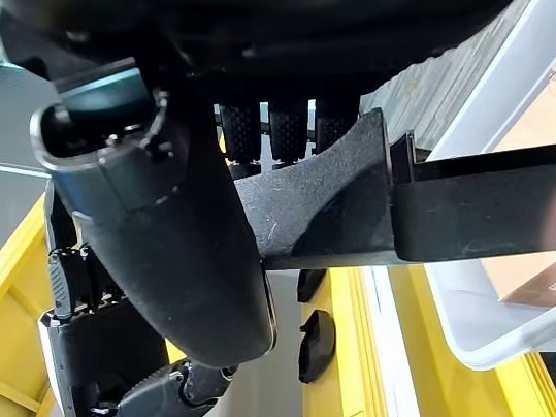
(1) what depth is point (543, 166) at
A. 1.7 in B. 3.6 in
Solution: B
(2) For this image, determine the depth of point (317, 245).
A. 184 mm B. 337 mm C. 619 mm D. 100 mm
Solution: D
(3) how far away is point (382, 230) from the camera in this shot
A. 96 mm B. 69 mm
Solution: A
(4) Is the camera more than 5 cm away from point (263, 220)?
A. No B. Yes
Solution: B
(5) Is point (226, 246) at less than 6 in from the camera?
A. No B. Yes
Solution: B
